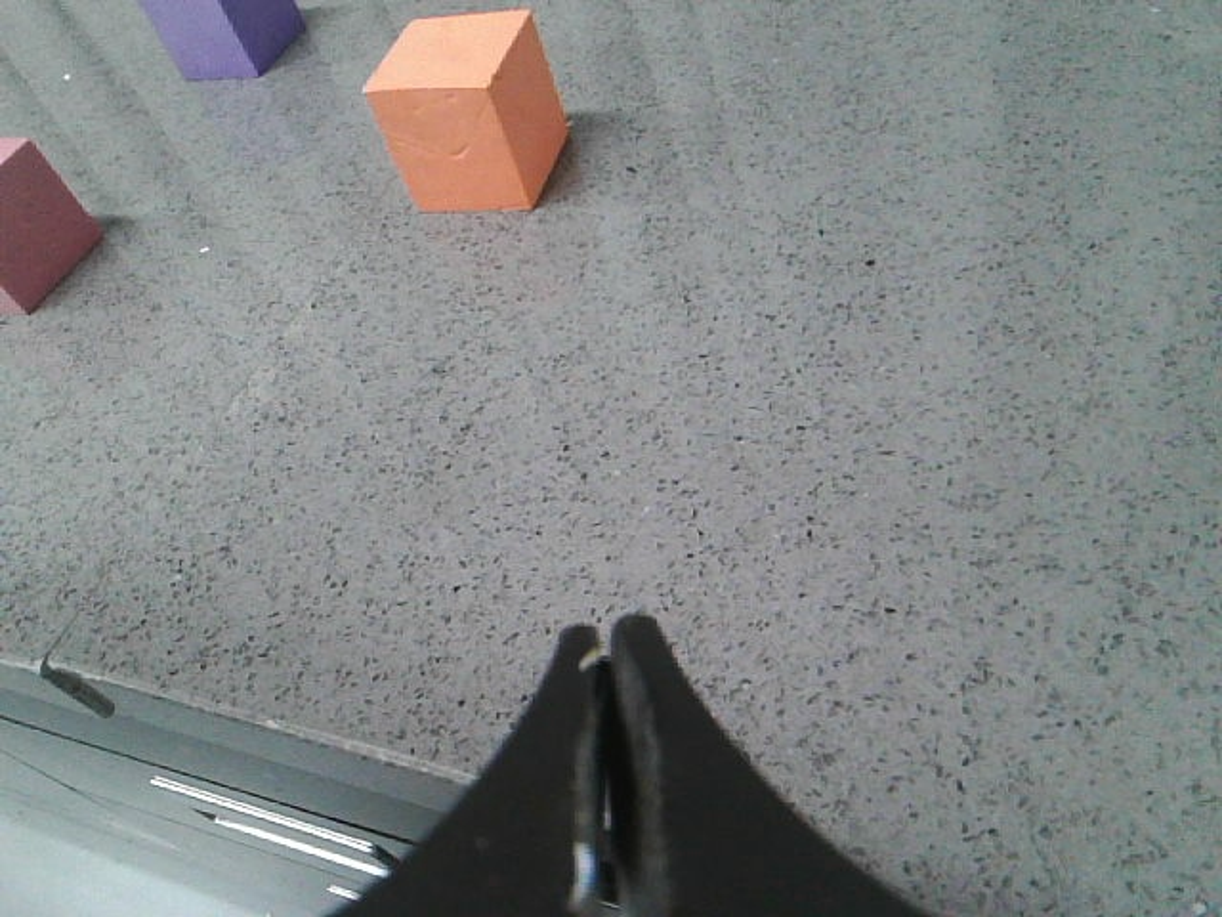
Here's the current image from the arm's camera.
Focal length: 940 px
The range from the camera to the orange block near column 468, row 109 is 39 cm.
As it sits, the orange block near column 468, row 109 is 6 cm tall.
